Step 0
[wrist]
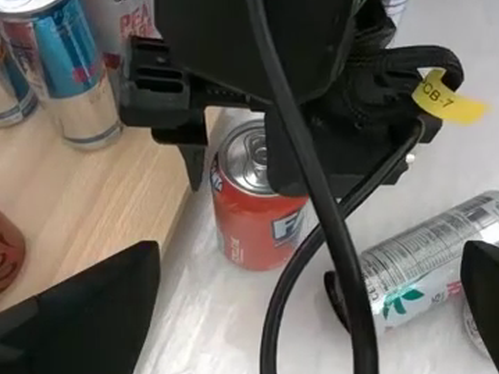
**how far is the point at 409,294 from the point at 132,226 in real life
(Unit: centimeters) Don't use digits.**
twenty centimetres

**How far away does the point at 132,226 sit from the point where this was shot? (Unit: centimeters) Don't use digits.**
thirty-three centimetres

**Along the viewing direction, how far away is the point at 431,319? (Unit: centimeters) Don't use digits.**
thirty-four centimetres

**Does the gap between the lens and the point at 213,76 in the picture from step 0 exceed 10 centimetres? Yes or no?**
yes

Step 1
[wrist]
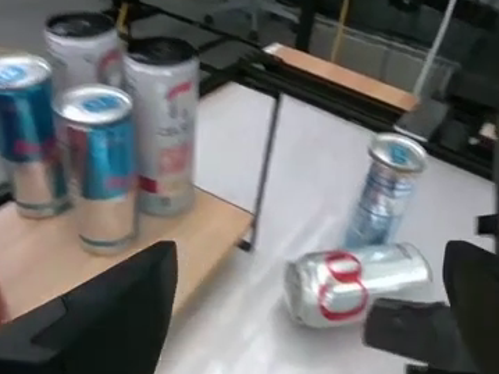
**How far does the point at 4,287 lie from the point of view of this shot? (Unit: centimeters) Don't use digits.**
thirty-six centimetres

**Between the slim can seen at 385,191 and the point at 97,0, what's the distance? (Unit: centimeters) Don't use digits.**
three hundred twenty-eight centimetres

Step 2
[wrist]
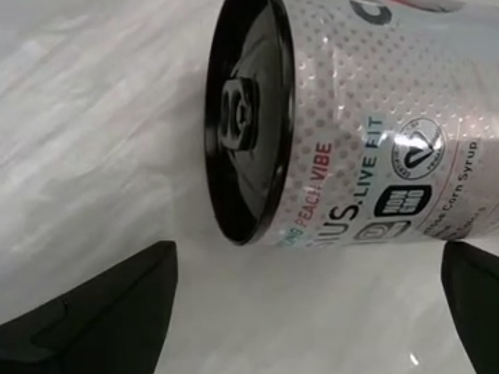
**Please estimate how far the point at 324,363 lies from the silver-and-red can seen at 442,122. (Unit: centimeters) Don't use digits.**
eight centimetres

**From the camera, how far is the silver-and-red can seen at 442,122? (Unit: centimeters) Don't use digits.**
eight centimetres

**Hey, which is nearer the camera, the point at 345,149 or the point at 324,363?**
the point at 345,149

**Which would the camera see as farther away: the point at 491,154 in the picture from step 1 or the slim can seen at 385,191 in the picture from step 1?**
the point at 491,154 in the picture from step 1

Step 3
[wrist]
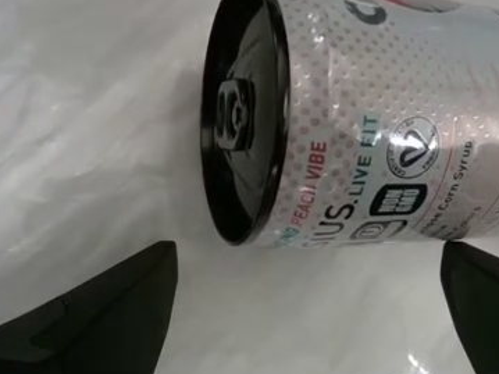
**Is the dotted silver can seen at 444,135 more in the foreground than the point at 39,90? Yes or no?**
yes

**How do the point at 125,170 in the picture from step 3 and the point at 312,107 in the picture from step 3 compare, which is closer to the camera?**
the point at 312,107 in the picture from step 3

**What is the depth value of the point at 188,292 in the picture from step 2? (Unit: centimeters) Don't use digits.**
twelve centimetres

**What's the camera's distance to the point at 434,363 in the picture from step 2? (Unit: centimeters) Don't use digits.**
fourteen centimetres

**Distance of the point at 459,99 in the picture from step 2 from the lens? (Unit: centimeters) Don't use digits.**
eight centimetres

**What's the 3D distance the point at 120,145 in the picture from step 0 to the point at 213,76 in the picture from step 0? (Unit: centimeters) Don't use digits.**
twenty-four centimetres

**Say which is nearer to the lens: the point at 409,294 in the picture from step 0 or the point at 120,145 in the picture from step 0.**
the point at 409,294 in the picture from step 0

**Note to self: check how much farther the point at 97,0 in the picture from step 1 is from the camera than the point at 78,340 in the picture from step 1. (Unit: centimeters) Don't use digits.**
three hundred eleven centimetres

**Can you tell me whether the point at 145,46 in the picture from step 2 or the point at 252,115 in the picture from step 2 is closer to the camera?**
the point at 252,115 in the picture from step 2

